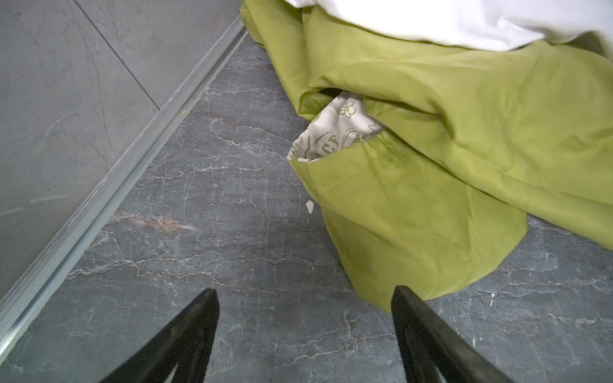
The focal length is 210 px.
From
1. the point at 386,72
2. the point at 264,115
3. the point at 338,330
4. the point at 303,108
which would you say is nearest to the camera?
the point at 386,72

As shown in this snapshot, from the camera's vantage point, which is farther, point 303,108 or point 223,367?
point 303,108

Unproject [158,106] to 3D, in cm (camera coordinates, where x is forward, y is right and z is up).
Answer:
(28.0, -19.3, 9.2)

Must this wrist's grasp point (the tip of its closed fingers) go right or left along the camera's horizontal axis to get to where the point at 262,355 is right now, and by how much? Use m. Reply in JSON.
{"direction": "left", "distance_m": 0.027}

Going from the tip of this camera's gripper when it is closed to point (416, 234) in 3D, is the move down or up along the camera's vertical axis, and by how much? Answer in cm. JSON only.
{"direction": "up", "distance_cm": 2.4}

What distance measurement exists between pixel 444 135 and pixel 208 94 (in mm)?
222

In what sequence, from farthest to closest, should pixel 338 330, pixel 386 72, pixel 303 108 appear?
1. pixel 303 108
2. pixel 338 330
3. pixel 386 72

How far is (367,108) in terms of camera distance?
5.81 inches

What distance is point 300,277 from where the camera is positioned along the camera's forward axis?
0.154 meters

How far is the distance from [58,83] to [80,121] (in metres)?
0.034

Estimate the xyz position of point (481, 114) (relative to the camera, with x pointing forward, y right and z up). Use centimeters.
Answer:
(10.8, 8.8, 3.2)

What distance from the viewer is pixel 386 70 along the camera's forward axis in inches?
4.65

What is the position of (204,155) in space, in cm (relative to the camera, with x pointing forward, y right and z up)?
(19.7, -9.3, 2.3)

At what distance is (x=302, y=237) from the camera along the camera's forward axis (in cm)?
16.5

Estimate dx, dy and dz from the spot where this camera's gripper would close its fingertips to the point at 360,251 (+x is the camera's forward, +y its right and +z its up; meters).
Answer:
(0.027, 0.031, 0.014)

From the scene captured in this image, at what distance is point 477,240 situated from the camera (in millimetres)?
129

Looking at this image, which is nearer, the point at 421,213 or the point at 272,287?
the point at 421,213

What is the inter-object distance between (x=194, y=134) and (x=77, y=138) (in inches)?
4.49

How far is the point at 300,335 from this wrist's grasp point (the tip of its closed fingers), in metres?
0.062

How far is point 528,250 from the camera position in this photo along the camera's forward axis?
0.161m

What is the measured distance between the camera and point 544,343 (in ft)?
0.449

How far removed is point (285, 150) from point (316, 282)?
0.355 ft

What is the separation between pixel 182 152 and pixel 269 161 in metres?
0.082

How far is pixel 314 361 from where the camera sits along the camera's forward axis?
0.133 metres

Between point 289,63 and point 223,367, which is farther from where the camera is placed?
point 289,63

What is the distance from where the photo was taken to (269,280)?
0.501ft

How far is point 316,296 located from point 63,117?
0.867 ft
